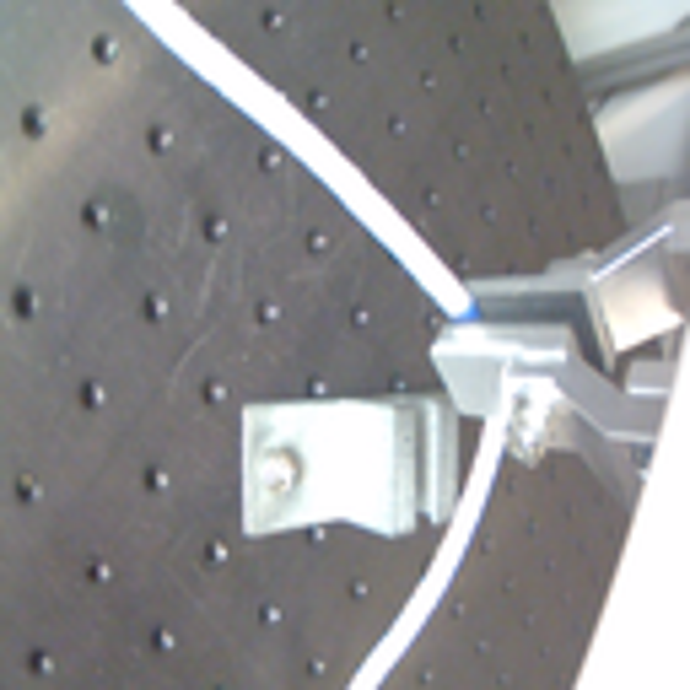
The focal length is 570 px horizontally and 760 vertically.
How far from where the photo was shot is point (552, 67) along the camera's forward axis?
0.873 ft

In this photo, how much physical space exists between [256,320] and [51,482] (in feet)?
0.221

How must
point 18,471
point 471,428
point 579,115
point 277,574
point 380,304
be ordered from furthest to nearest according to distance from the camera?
point 579,115 > point 471,428 > point 380,304 > point 277,574 > point 18,471

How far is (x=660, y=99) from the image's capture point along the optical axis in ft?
3.072

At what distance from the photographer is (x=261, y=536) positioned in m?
0.165

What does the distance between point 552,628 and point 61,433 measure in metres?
0.243

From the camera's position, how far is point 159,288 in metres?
0.146

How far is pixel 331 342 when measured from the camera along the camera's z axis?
181 millimetres

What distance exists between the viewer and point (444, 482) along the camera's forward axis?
0.174 metres

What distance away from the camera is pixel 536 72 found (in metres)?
0.256

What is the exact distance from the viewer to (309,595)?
6.91 inches

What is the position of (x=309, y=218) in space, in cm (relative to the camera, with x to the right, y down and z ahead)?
(-0.9, -3.0, 17.6)

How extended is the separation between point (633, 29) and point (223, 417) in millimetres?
1015

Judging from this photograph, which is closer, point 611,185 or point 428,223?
point 428,223

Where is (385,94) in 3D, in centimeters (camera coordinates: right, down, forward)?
(1.6, -6.7, 19.6)

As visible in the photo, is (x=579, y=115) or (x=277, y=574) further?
(x=579, y=115)

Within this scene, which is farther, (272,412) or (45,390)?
(272,412)

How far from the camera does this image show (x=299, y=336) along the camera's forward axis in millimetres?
173

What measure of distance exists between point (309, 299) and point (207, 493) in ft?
0.180

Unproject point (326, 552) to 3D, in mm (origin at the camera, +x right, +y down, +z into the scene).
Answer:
(-5, 51, 179)

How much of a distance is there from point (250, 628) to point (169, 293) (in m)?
0.078

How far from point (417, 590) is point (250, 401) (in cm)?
9.0

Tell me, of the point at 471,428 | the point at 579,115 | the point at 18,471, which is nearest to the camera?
the point at 18,471
